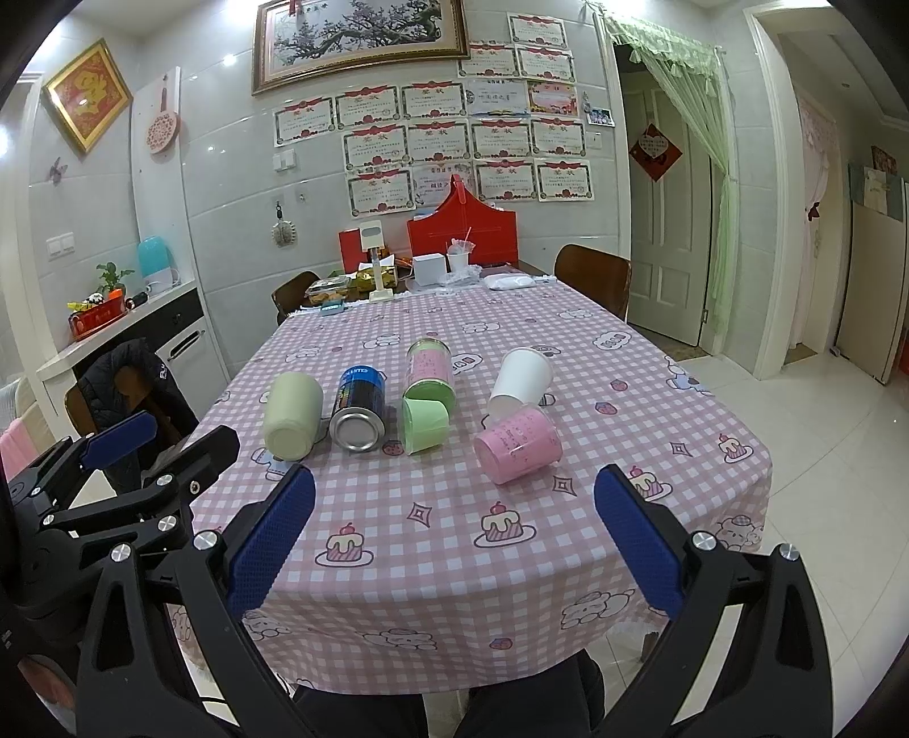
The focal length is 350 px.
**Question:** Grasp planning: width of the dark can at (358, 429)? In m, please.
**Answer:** Around 0.06 metres, I'd say.

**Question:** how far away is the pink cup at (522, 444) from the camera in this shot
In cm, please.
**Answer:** Roughly 32 centimetres from the viewpoint.

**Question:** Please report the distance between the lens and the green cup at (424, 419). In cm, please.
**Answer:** 37 centimetres or so.

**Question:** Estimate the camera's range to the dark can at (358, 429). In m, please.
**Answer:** It's roughly 0.38 metres from the lens.

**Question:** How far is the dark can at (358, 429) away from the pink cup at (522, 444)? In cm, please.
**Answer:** It's about 18 centimetres.

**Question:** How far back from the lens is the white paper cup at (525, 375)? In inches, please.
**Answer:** Roughly 16 inches from the viewpoint.

